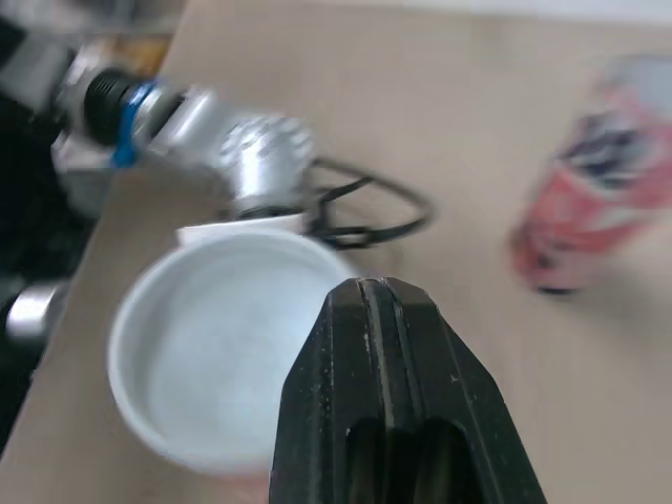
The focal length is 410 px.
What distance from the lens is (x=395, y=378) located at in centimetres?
6.1

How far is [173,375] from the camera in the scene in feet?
0.369

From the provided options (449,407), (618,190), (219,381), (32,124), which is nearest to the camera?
(449,407)

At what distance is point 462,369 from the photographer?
6.3cm

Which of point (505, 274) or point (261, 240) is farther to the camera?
point (505, 274)

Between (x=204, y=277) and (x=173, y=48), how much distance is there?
0.455 m

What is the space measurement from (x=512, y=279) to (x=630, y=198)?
98mm

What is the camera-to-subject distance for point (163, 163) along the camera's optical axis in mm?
285

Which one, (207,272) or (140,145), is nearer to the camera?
(207,272)

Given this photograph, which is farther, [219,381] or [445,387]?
[219,381]

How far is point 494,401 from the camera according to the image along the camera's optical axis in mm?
60

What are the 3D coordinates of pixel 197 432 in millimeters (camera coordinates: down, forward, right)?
(44, 102, -35)

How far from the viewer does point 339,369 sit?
0.062 m

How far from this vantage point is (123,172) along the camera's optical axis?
0.347m

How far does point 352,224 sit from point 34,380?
23.0 cm

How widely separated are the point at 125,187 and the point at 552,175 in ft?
1.073

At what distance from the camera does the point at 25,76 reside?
288mm

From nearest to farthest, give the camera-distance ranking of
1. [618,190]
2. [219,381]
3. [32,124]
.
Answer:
[219,381] → [618,190] → [32,124]

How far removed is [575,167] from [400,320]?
0.774 ft

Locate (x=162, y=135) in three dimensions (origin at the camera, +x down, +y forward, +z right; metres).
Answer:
(-0.078, 0.272, -0.116)

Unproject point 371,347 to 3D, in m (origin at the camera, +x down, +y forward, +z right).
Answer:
(0.015, 0.066, 0.005)

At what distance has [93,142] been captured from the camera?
0.987ft

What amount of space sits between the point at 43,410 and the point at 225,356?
190 millimetres
